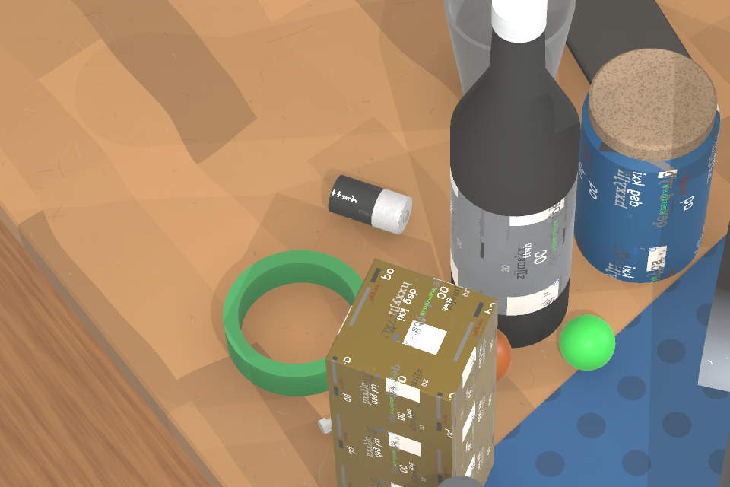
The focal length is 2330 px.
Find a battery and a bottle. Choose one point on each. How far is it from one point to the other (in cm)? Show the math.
Battery: at (369, 204), depth: about 152.6 cm
Bottle: at (515, 179), depth: about 133.5 cm
Offset across the image: about 8.4 cm
Depth offset = 152.6 - 133.5 = 19.1 cm
Distance = sqrt(offset across the image^2 + depth offset^2) = sqrt(8.4^2 + 19.1^2) = 20.9 cm
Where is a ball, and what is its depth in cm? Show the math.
Pixel: (587, 342)
Opposite edges: (587, 315), (587, 370)
Size in pixels = 370 - 315 = 55 px
Physical size: about 3.4 cm
Depth = focal length * physical size / size in pixels = 2330 * 3.4 / 55 = 144.0 cm
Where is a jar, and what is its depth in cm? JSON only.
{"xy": [645, 164], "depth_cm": 140.3}
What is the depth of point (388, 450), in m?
1.325
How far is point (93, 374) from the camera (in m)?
2.464
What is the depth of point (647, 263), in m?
1.488
